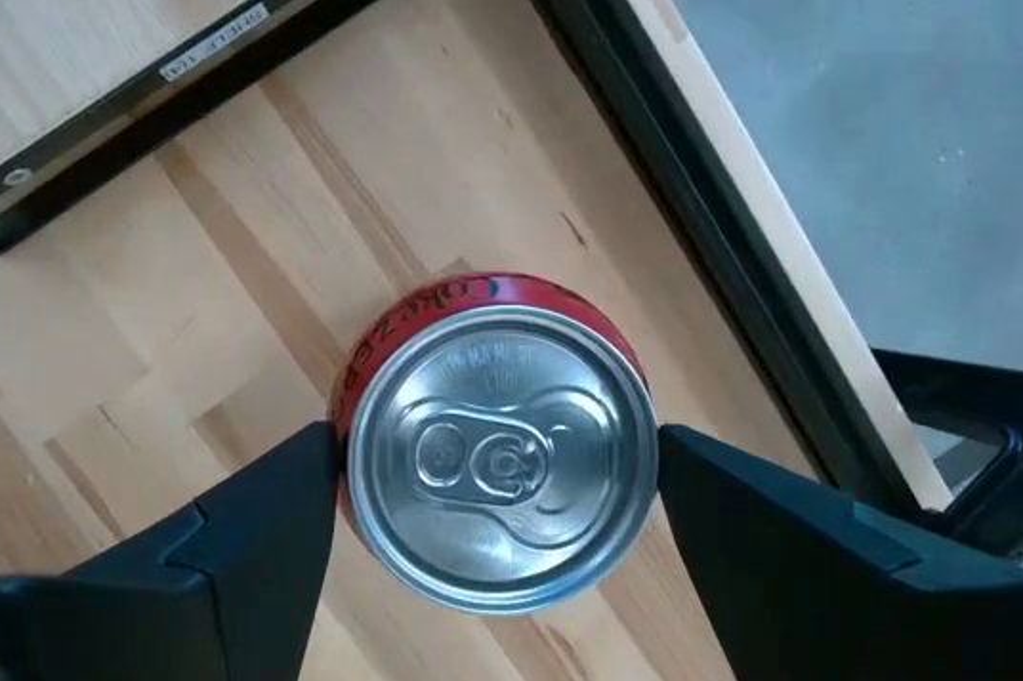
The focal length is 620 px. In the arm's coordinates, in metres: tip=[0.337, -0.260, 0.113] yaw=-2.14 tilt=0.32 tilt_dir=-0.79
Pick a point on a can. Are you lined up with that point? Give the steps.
Can: at (491, 411)
Where the gripper would land: (515, 449)
Gap right in the picture ~ -0.004 m
Gap up in the picture ~ 0.007 m
Picture right, in the arm's axes = (cos(yaw), sin(yaw)) = (cos(-2.14), sin(-2.14)) = (-0.539, -0.842)
Picture up, in the arm's axes = (-sin(yaw), cos(yaw)) = (0.842, -0.539)
Move = gap right * picture right + gap up * picture up = -0.004 * (-0.539, -0.842) + 0.007 * (0.842, -0.539) = (0.008, 0.000) m
Goal = tip + move = (0.337, -0.260) + (0.008, 0.000) = (0.345, -0.260) m
Distance to move = sqrt(0.008**2 + 0.000**2) = 0.008 m
Lined up (within 0.02 m)? 0.008 < 0.02, so yes
